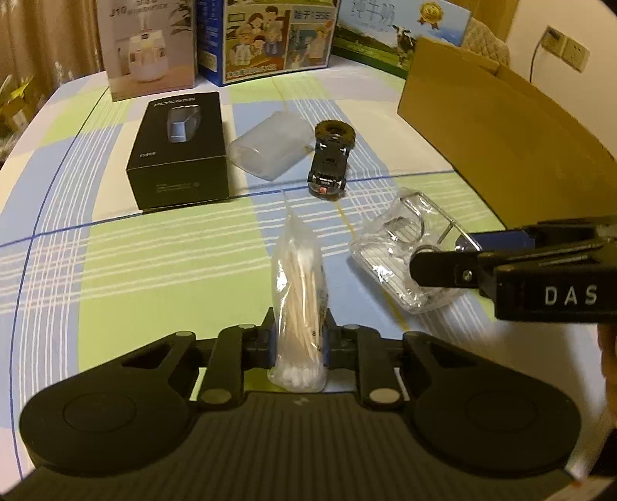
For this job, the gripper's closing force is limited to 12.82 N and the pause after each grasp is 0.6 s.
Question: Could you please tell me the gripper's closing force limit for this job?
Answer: 12.82 N

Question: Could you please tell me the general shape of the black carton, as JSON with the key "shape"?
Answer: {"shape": "rectangular box"}

Question: Is it the point at column 441, row 317 or the spot at column 300, row 308 that's closer to the camera?
Answer: the spot at column 300, row 308

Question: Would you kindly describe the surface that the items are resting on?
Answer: The items are on a table covered with a striped and checked cloth in green, blue and white.

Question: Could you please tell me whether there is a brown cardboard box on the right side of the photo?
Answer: Yes, there is a brown cardboard box on the right side.

Question: Can you tell how far the point at column 235, row 103 is from the camera?
Answer: 33.8 centimetres

Question: The spot at column 300, row 308 and the point at column 441, row 317: distance?
Answer: 11.9 centimetres

